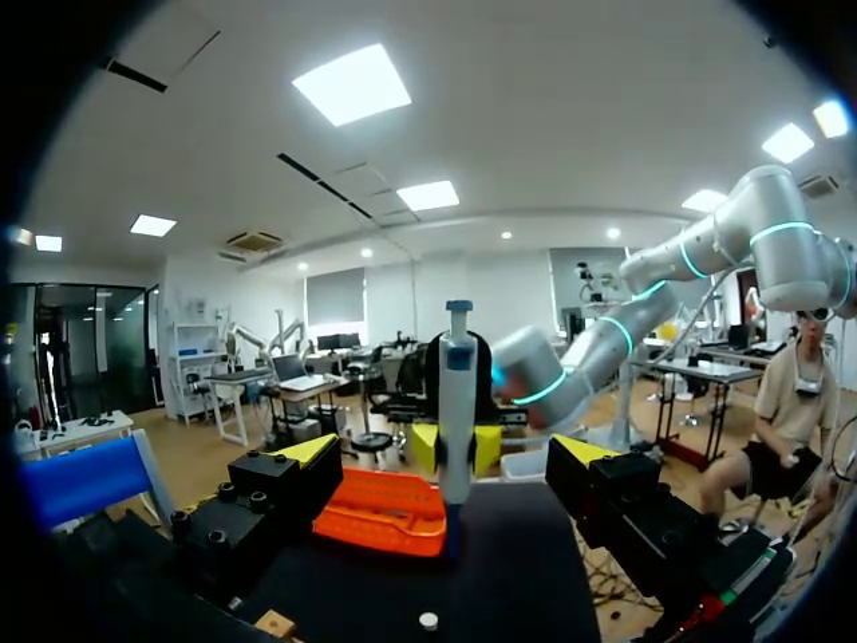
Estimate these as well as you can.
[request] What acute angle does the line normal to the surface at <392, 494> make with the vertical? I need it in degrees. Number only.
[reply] 82
